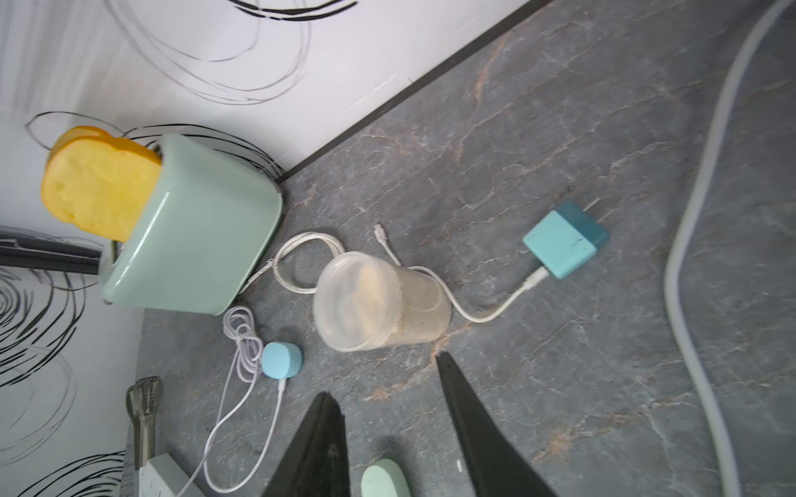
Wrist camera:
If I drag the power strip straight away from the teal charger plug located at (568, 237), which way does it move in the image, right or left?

Left

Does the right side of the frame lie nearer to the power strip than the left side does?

No

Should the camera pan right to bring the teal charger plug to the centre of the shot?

Yes

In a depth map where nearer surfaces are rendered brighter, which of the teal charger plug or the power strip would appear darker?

The power strip

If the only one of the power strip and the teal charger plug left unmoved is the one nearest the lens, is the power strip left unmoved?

No

